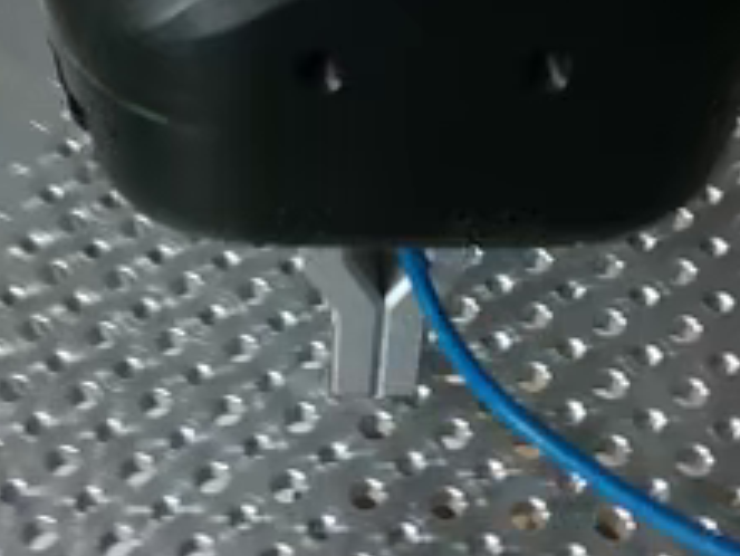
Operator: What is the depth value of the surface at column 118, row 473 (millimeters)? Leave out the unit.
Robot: 257
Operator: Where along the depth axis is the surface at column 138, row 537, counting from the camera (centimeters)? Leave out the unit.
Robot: 25
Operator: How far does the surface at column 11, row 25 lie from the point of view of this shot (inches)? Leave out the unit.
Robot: 14
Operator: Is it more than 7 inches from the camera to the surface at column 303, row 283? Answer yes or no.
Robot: Yes.
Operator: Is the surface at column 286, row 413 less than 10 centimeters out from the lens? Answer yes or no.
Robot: No.
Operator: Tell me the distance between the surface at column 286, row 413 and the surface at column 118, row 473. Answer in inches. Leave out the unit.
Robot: 2
